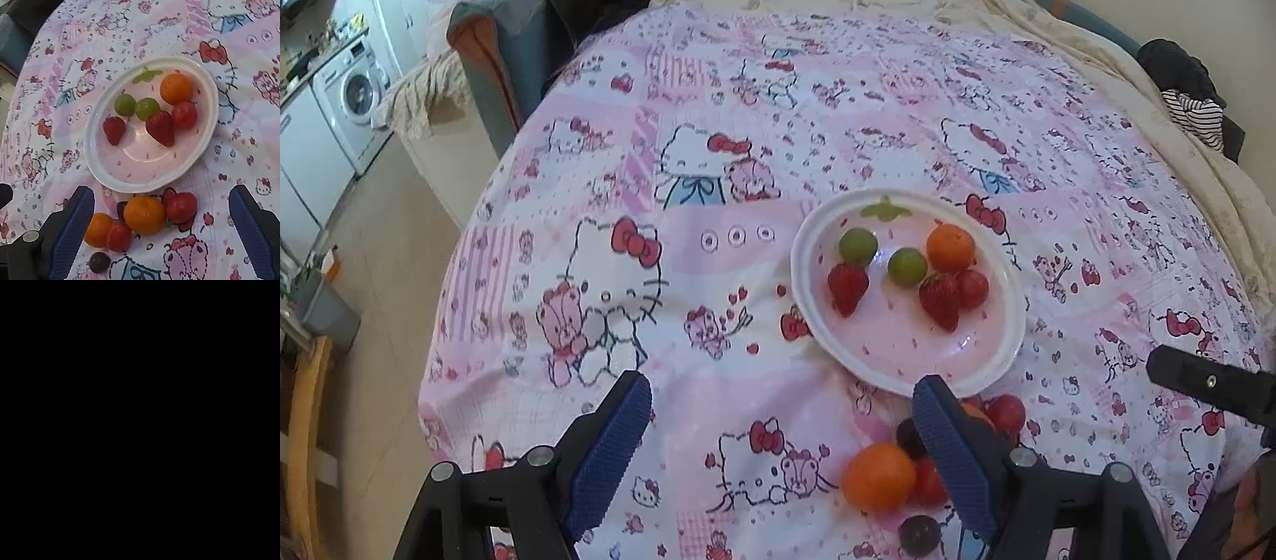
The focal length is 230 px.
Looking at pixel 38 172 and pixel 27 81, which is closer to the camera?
pixel 38 172

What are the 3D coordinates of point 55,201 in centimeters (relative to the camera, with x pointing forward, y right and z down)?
(33.1, -12.9, 9.2)

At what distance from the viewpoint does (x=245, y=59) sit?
0.25 meters

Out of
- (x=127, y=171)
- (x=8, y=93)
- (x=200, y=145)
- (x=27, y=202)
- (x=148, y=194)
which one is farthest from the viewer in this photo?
(x=8, y=93)

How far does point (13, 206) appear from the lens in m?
0.36

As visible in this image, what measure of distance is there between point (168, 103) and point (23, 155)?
0.31 m

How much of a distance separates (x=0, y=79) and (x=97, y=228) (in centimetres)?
83.9

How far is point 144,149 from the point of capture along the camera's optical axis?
1.006 feet

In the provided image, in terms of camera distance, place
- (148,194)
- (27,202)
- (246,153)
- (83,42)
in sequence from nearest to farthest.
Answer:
(246,153) < (148,194) < (27,202) < (83,42)

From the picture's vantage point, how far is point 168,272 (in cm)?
20.2

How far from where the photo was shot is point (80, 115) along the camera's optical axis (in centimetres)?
38.8

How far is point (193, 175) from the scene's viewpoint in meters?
0.25

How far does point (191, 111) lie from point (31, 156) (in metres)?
0.32

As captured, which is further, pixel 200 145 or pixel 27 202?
pixel 27 202

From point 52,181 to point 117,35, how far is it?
1.011ft

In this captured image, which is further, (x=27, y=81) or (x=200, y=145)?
(x=27, y=81)

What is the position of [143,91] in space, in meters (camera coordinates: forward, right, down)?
(0.347, 0.005, -0.073)

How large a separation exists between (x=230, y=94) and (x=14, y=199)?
399mm

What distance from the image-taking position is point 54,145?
39.6 centimetres

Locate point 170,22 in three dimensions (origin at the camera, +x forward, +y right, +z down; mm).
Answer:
(373, 50, -207)

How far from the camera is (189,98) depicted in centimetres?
28.4

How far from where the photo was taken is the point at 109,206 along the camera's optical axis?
0.29 metres

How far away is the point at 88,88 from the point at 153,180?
0.21m
